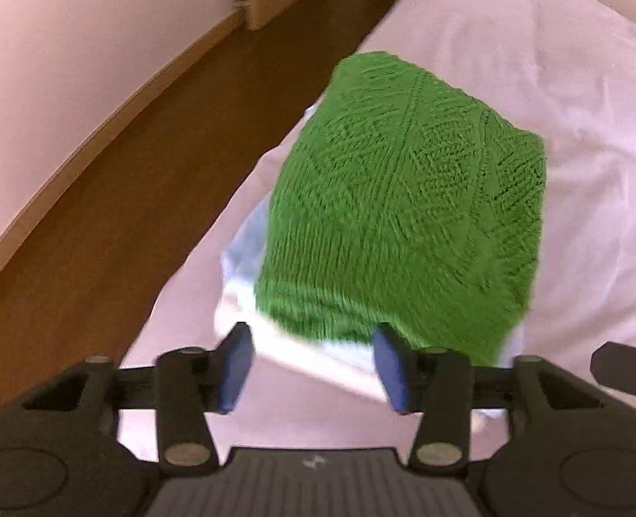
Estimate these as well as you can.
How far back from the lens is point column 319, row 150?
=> Around 12.0 in.
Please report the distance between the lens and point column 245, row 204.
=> Around 16.9 in.
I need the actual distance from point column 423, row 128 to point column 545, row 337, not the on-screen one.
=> Around 8.9 in.
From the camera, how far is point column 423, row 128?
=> Around 13.0 in.
